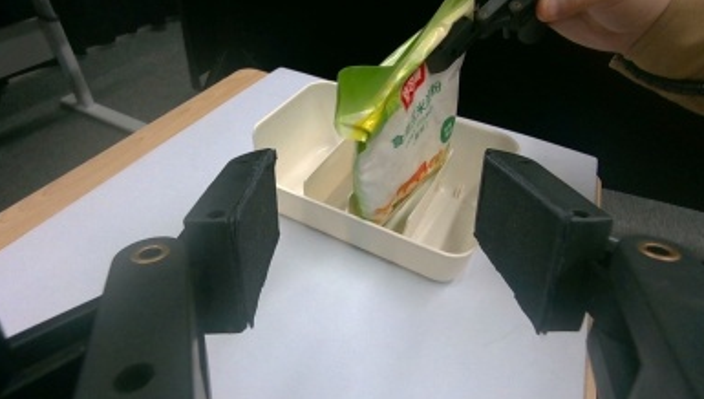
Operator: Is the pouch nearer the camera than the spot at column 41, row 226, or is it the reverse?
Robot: the pouch
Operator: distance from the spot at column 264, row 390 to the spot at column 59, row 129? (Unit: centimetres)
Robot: 180.1cm
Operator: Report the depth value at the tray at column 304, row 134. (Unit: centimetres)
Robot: 46.0cm
